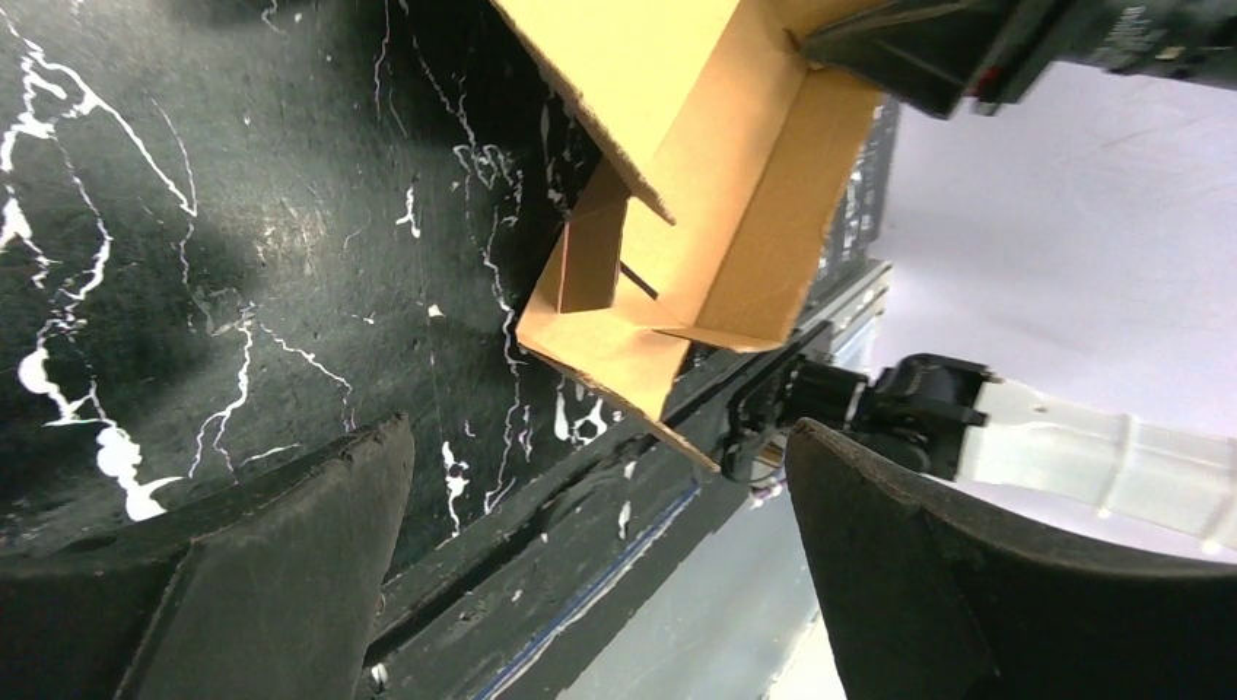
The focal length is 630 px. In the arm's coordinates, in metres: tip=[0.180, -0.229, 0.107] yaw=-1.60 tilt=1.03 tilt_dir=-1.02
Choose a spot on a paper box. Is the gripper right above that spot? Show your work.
Paper box: pixel (728, 130)
Spot straight below the gripper: (361, 347)
Offset right in the picture ≈ 0.199 m
Offset up in the picture ≈ 0.058 m
Picture right, in the arm's axes = (cos(yaw), sin(yaw)) = (cos(-1.60), sin(-1.60)) = (-0.029, -1.000)
Picture up, in the arm's axes = (-sin(yaw), cos(yaw)) = (1.000, -0.029)
Move = offset right × picture right + offset up × picture up = 0.199 × (-0.029, -1.000) + 0.058 × (1.000, -0.029) = (0.052, -0.201) m
Target = tip + move = (0.180, -0.229) + (0.052, -0.201) = (0.232, -0.430) m
Distance to move = √(0.052² + (-0.201)²) = 0.208 m
Lined up (within 0.02 m)? 0.208 ≥ 0.02, so no
